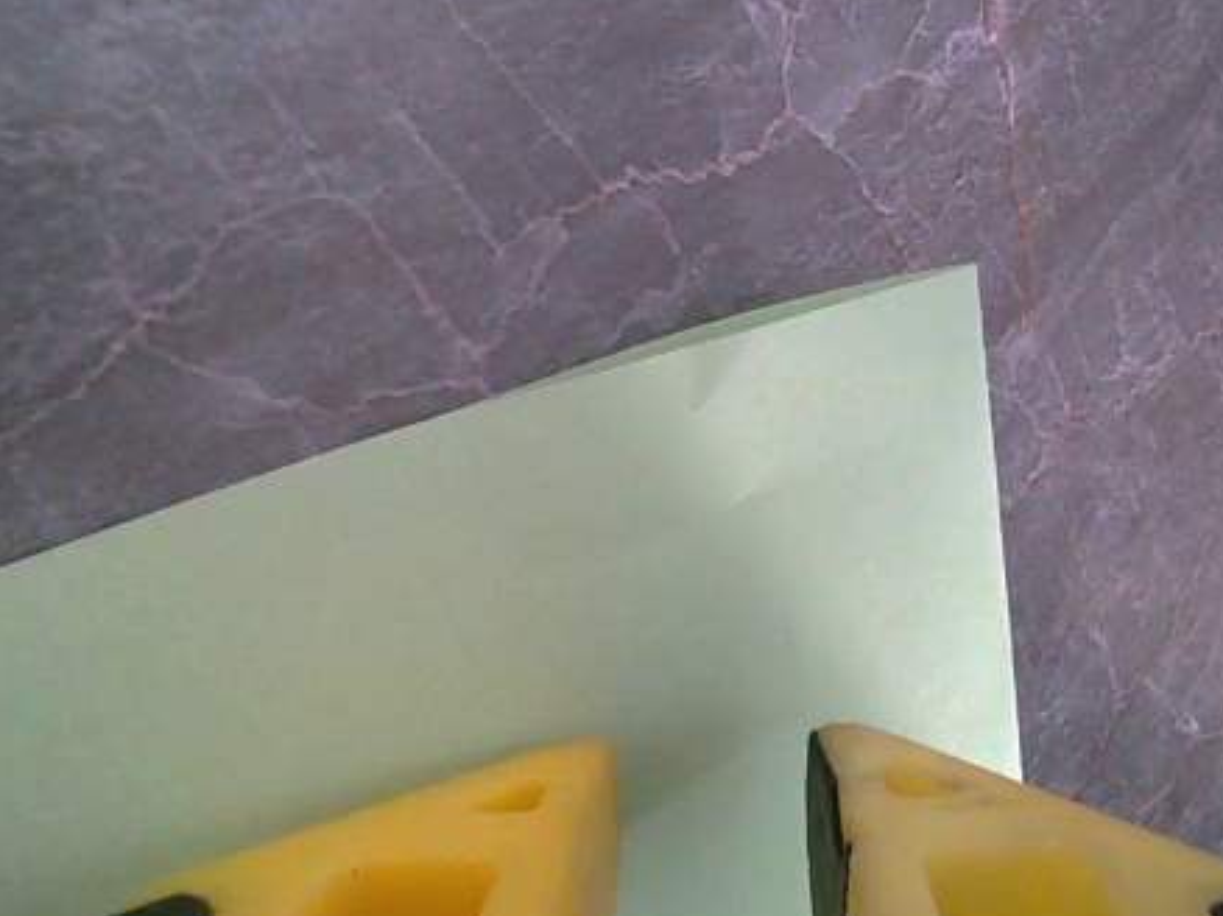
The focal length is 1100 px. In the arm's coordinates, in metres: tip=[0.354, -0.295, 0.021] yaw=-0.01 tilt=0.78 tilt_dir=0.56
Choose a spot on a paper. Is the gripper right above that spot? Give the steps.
Paper: pixel (710, 545)
Going straight down, the gripper lands at: (662, 762)
Offset right in the picture ≈ 0.006 m
Offset up in the picture ≈ 0.019 m
Picture right, in the arm's axes = (cos(yaw), sin(yaw)) = (cos(-0.01), sin(-0.01)) = (1.000, -0.010)
Picture up, in the arm's axes = (-sin(yaw), cos(yaw)) = (0.010, 1.000)
Move = offset right × picture right + offset up × picture up = 0.006 × (1.000, -0.010) + 0.019 × (0.010, 1.000) = (0.006, 0.019) m
Goal = tip + move = (0.354, -0.295) + (0.006, 0.019) = (0.360, -0.276) m
Length of the move = √(0.006² + 0.019²) = 0.01992 m
Lined up (within 0.02 m)? 0.01992 < 0.02, so yes
